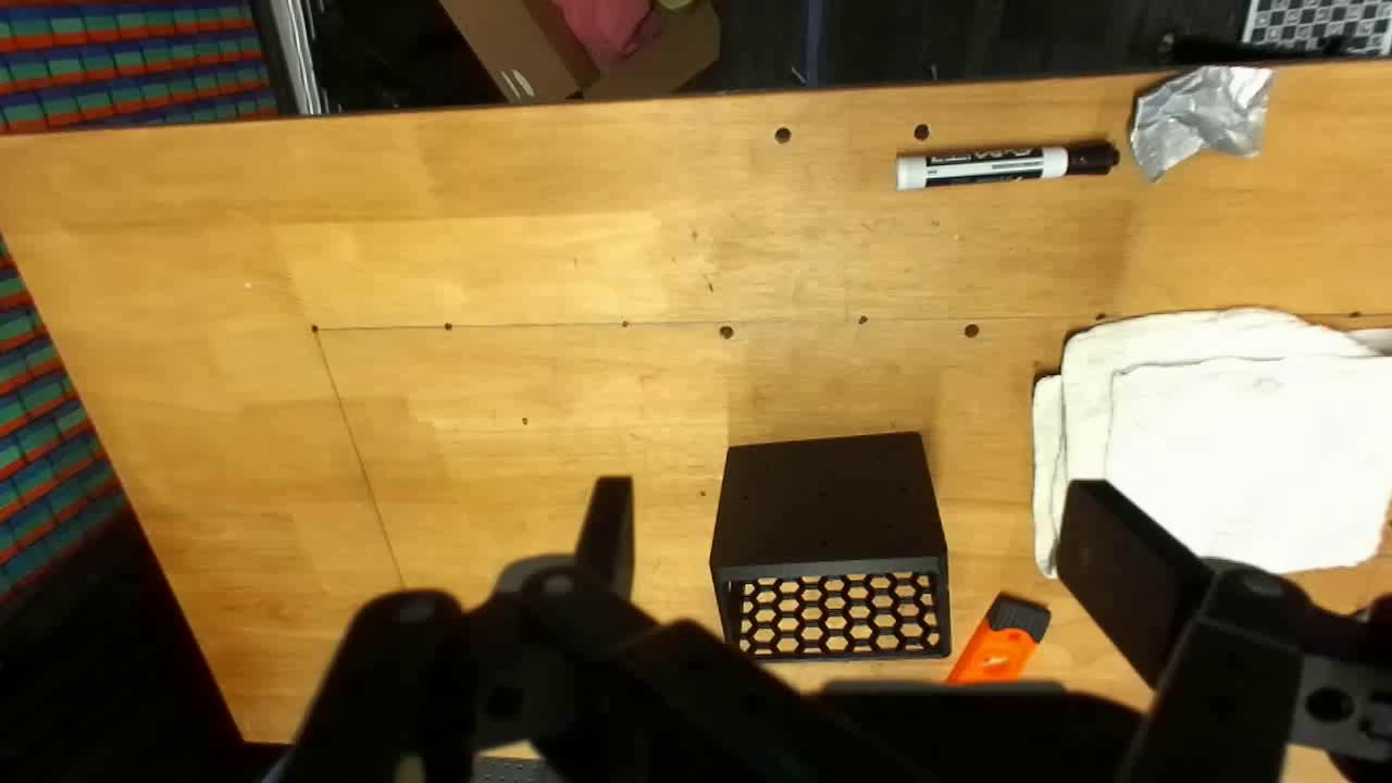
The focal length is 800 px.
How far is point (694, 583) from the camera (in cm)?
65.1
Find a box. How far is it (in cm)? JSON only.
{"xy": [830, 505], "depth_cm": 49.7}
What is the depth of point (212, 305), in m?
0.59
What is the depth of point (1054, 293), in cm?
49.7
